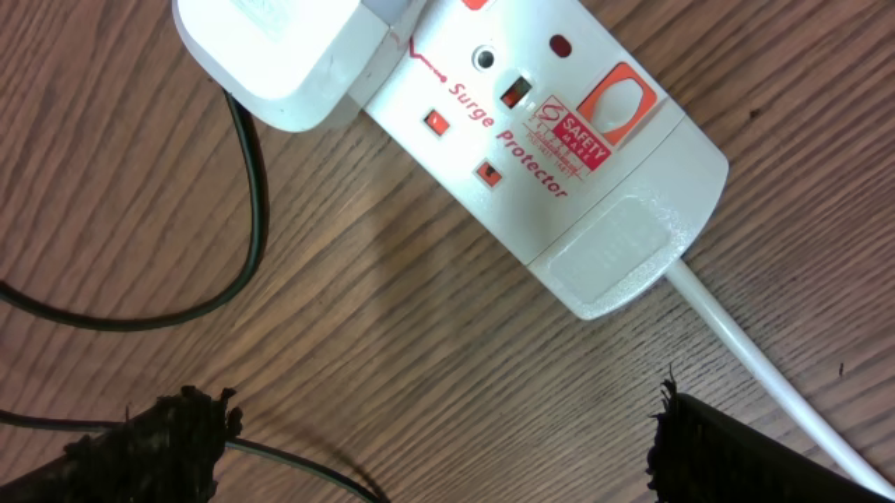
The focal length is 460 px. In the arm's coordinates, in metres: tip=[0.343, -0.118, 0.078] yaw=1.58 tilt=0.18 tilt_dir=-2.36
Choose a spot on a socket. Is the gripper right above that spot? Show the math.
Socket: at (560, 140)
Where the gripper would land: (473, 274)
Error right in the image ≈ 0.026 m
Error up in the image ≈ 0.053 m
Image right, in the arm's axes = (cos(yaw), sin(yaw)) = (cos(1.58), sin(1.58)) = (-0.009, 1.000)
Image up, in the arm's axes = (-sin(yaw), cos(yaw)) = (-1.000, -0.009)
Move = error right * image right + error up * image up = 0.026 * (-0.009, 1.000) + 0.053 * (-1.000, -0.009) = (-0.053, 0.026) m
New position = tip + move = (0.343, -0.118) + (-0.053, 0.026) = (0.290, -0.092) m
Distance to move = sqrt((-0.053)^2 + 0.026^2) = 0.059 m
Lined up (within 0.02 m)? 0.059 >= 0.02, so no
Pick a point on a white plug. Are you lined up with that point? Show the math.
White plug: at (285, 56)
Where the gripper would land: (473, 274)
Error right in the image ≈ -0.040 m
Error up in the image ≈ 0.072 m
Image right, in the arm's axes = (cos(yaw), sin(yaw)) = (cos(1.58), sin(1.58)) = (-0.009, 1.000)
Image up, in the arm's axes = (-sin(yaw), cos(yaw)) = (-1.000, -0.009)
Move = error right * image right + error up * image up = -0.040 * (-0.009, 1.000) + 0.072 * (-1.000, -0.009) = (-0.072, -0.041) m
New position = tip + move = (0.343, -0.118) + (-0.072, -0.041) = (0.271, -0.159) m
Distance to move = sqrt((-0.072)^2 + (-0.041)^2) = 0.083 m
Lined up (within 0.02 m)? 0.083 >= 0.02, so no
